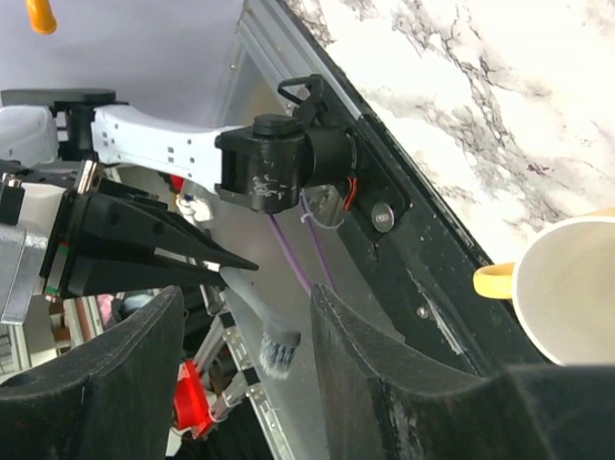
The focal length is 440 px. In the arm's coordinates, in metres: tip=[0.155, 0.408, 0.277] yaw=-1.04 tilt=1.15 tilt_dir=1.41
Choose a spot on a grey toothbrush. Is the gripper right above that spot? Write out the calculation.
Grey toothbrush: at (279, 339)
Where the gripper would land: (611, 209)
Offset right in the picture ≈ 0.017 m, ignoring height (the point only appears left of the landing spot because of the viewpoint)
Offset up in the picture ≈ -0.011 m
Picture right, in the arm's axes = (cos(yaw), sin(yaw)) = (cos(-1.04), sin(-1.04)) = (0.506, -0.862)
Picture up, in the arm's axes = (-sin(yaw), cos(yaw)) = (0.862, 0.506)
Move = offset right × picture right + offset up × picture up = 0.017 × (0.506, -0.862) + (-0.011) × (0.862, 0.506) = (-0.001, -0.020) m
Goal = tip + move = (0.155, 0.408) + (-0.001, -0.020) = (0.154, 0.388) m
Distance to move = √((-0.001)² + (-0.020)²) = 0.02002 m
Lined up (within 0.02 m)? 0.02002 ≥ 0.02, so no
